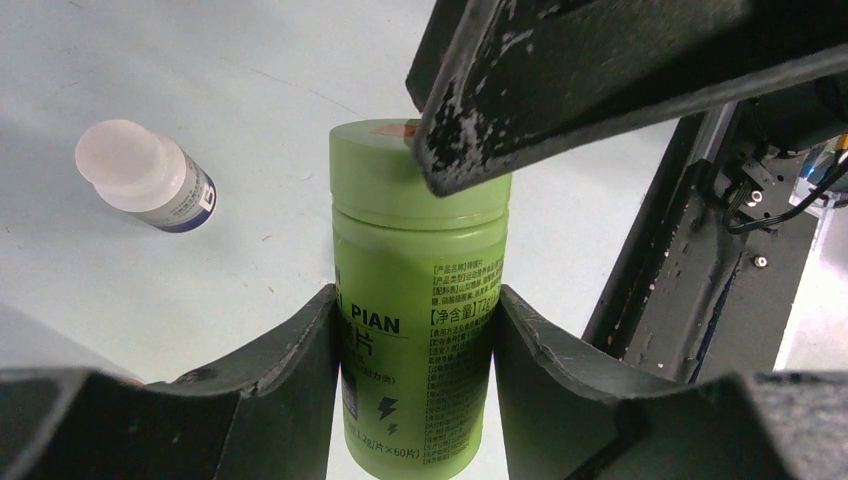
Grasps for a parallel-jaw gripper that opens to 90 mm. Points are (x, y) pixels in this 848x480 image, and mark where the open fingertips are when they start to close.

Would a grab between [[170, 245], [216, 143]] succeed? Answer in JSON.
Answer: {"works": false, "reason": "slips"}

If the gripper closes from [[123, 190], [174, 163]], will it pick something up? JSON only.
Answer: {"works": false, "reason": "too_narrow"}

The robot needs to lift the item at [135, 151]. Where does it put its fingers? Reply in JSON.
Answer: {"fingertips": [[105, 224], [191, 133]]}

